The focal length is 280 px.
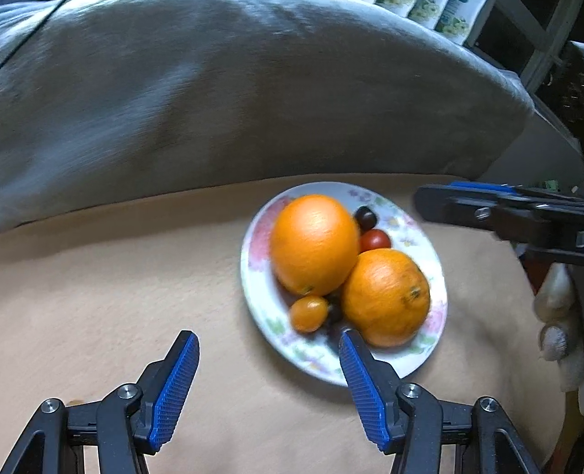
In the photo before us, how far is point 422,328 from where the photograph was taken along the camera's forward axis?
8.10 inches

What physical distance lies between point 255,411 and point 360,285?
113 mm

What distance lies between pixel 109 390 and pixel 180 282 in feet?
0.330

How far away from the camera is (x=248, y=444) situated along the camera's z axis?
15.0 centimetres

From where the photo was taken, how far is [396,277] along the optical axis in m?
0.181

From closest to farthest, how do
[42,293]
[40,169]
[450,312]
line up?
[40,169] → [42,293] → [450,312]

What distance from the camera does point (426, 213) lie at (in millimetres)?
131

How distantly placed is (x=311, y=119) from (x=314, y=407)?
0.722 ft

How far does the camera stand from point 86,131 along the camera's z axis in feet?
0.465

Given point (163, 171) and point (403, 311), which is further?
point (163, 171)

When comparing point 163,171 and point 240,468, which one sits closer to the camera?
point 240,468

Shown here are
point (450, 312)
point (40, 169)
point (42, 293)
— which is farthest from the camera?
point (450, 312)

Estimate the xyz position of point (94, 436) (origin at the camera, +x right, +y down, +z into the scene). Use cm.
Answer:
(-5.6, 5.6, 5.0)

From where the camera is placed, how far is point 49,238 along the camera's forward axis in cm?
18.8

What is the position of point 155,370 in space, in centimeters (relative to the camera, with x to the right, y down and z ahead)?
(-4.5, 4.4, 7.9)

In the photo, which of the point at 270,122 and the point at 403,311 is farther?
the point at 270,122

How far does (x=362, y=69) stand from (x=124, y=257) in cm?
24.2

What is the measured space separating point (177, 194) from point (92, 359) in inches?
6.27

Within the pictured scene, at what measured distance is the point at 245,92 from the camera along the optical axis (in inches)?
6.66

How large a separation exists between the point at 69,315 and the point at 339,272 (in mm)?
208

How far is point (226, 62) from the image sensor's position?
14.7 centimetres

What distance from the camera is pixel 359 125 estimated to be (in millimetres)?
240

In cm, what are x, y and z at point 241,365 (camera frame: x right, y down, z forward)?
(-3.5, 9.0, 18.1)
